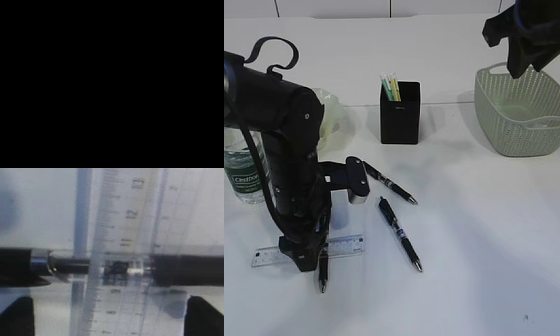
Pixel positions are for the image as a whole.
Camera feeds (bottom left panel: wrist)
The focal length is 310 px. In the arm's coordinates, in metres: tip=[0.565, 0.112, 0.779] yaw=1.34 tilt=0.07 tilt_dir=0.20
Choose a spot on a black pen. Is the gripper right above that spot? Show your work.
Black pen: at (198, 271)
Going straight down, the gripper lands at: (110, 318)
Error right in the picture ≈ 0.032 m
Error up in the picture ≈ 0.021 m
Picture right, in the arm's axes = (cos(yaw), sin(yaw)) = (cos(1.34), sin(1.34)) = (0.229, 0.973)
Picture up, in the arm's axes = (-sin(yaw), cos(yaw)) = (-0.973, 0.229)
Move = error right · picture right + error up · picture up = 0.032 · (0.229, 0.973) + 0.021 · (-0.973, 0.229) = (-0.013, 0.036) m
Target = tip + move = (0.565, 0.112) + (-0.013, 0.036) = (0.552, 0.148) m
Length of the move = √((-0.013)² + 0.036²) = 0.038 m
Lined up (within 0.02 m)? 0.038 ≥ 0.02, so no
